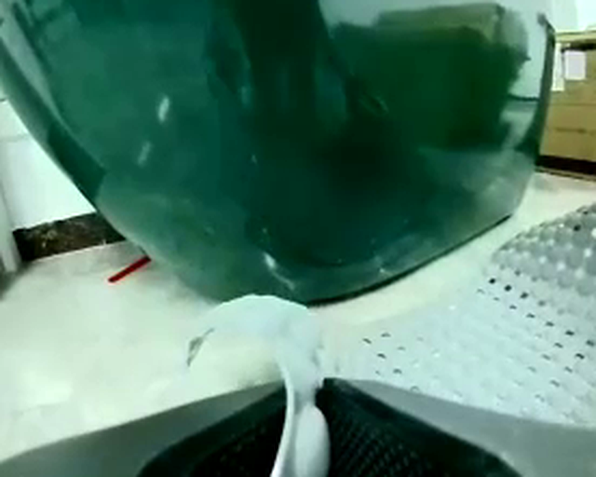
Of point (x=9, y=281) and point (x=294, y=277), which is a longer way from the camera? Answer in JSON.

{"estimate": "point (x=9, y=281)"}

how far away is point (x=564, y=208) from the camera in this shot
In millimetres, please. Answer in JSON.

{"estimate_mm": 687}

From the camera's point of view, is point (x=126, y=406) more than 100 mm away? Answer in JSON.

{"estimate": true}

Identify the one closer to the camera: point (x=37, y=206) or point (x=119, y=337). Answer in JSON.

{"estimate": "point (x=119, y=337)"}

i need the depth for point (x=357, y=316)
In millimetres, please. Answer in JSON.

{"estimate_mm": 415}

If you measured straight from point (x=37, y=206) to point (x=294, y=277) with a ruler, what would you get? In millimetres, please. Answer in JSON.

{"estimate_mm": 691}

